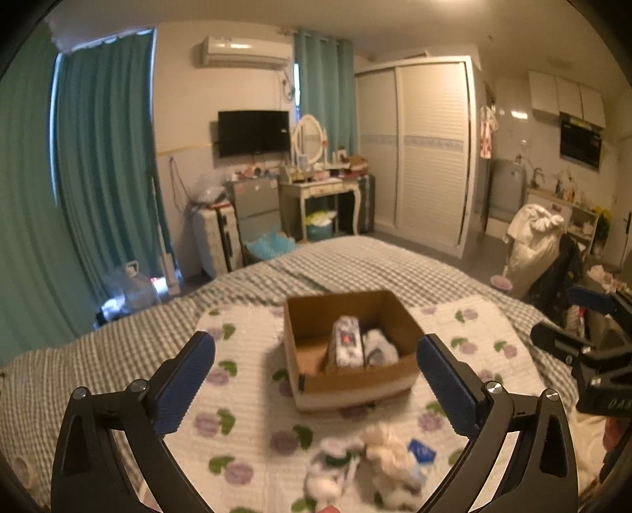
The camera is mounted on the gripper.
What is the distance between the camera and the open cardboard box seen at [311, 328] (centimetres)? A rough figure will do.
Answer:
Roughly 47 cm.
What is the distance between the camera and the spot at pixel [234, 172] (centimetres)? A rough figure will do.
Answer:
Roughly 199 cm.
What is the distance between the camera and the spot at pixel [401, 275] (centimetres)? A rough figure will do.
Answer:
Roughly 68 cm.
What is the distance between the camera and the checked bedspread seen at [336, 264] (centimetres)? A rough figure will do.
Answer:
Roughly 75 cm.
What is the distance between the camera and the floral quilt seen at [245, 394] (centimetres)? A rough figure will do.
Answer:
Roughly 36 cm.
What is the distance between the camera and the blue-labelled packet seen at [422, 452] (centimetres)? A rough figure will do.
Answer:
Roughly 24 cm.
Distance of the patterned soft pack seen at [348, 343] from the lens (centimetres)? A rough figure will do.
Answer:
Roughly 37 cm.
Say which is nearer to the lens: the spot at pixel [177, 136] or the spot at pixel [274, 304].
Answer:
The spot at pixel [274, 304].
